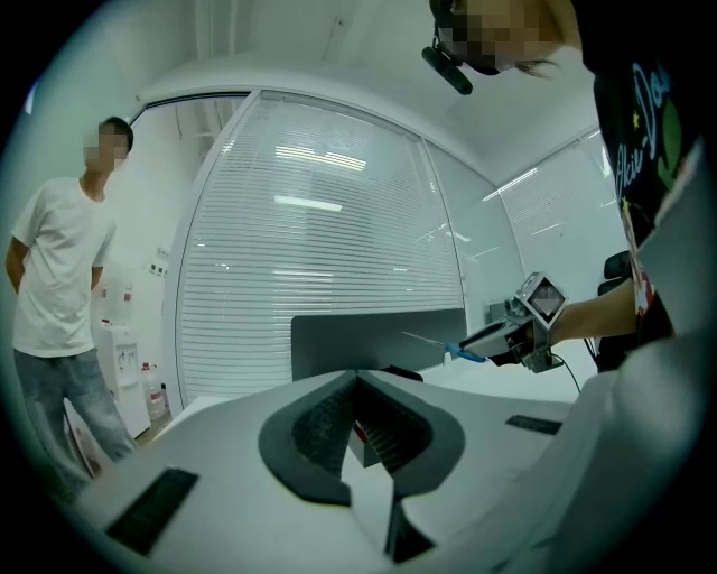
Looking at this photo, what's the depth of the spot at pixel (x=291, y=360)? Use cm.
45.1 centimeters

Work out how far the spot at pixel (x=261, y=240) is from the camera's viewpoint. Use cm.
51.6 centimeters

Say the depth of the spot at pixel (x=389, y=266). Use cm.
68.1 centimeters

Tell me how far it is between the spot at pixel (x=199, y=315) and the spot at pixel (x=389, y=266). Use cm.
68.9 centimeters

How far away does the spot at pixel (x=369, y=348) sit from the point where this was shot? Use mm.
545 millimeters

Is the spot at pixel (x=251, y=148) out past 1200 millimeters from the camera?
no

